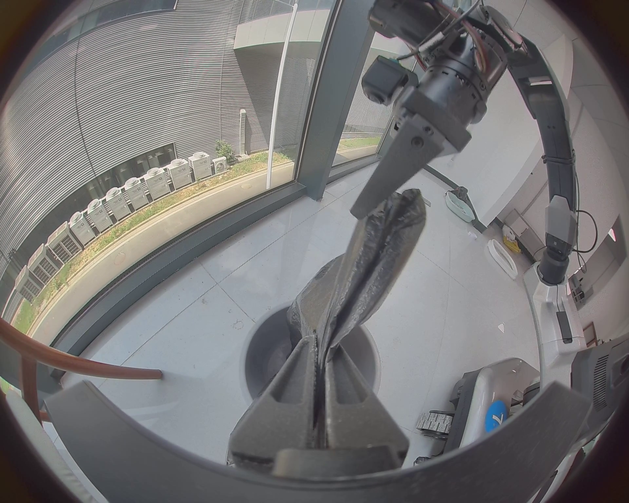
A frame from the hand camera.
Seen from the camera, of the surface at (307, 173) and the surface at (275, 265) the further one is the surface at (307, 173).
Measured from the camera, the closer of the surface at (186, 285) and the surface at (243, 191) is the surface at (186, 285).
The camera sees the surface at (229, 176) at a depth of 565 mm.
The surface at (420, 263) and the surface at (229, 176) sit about 978 mm from each other.
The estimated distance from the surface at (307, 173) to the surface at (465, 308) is 1110 mm.
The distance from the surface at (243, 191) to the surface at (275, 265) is 353 mm.
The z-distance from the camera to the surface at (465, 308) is 685 mm.
